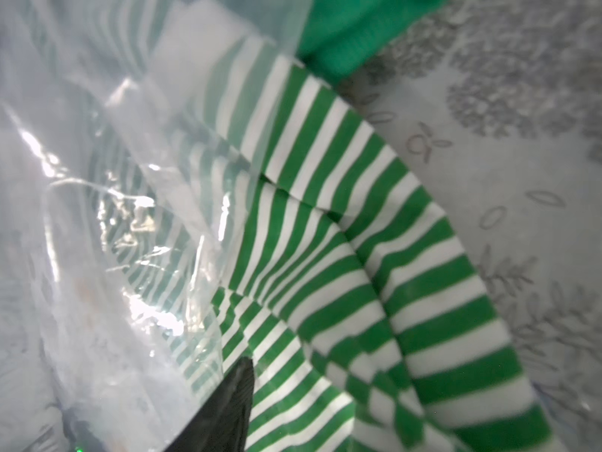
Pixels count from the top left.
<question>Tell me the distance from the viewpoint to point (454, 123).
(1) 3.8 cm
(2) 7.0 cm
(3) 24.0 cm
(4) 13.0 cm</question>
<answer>2</answer>
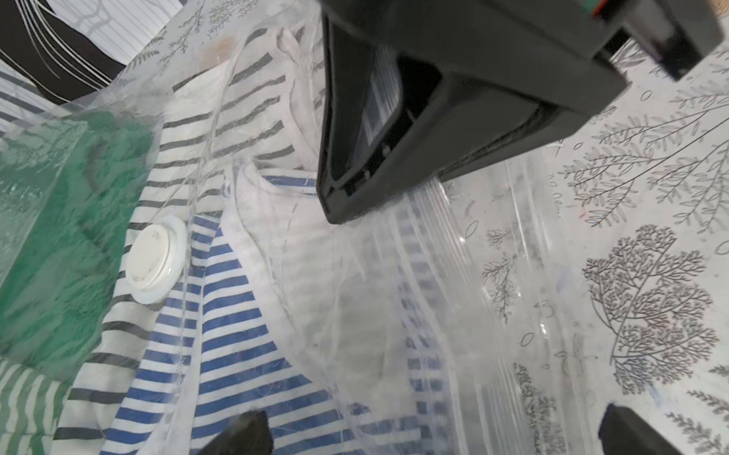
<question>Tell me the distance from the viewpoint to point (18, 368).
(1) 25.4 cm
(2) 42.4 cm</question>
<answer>1</answer>
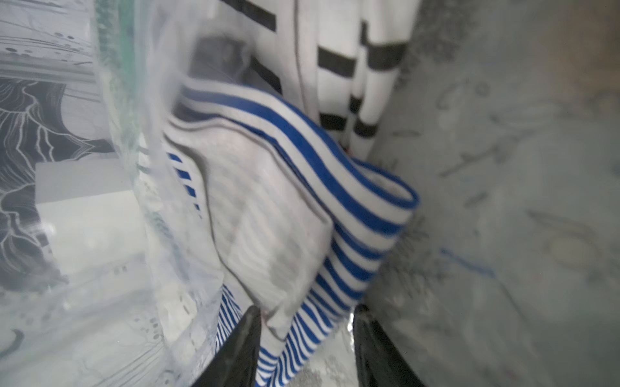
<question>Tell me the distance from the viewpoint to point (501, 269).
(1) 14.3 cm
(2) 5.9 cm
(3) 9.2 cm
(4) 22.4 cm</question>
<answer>2</answer>
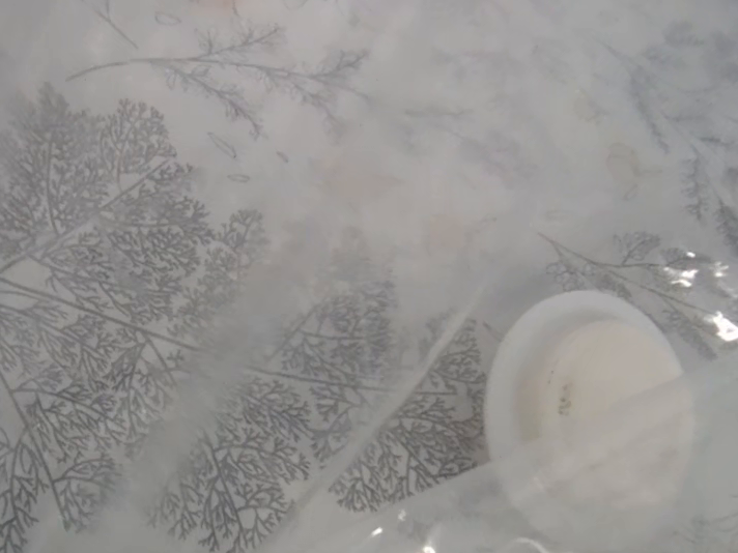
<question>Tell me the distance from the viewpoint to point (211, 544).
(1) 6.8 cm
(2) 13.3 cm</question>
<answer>2</answer>
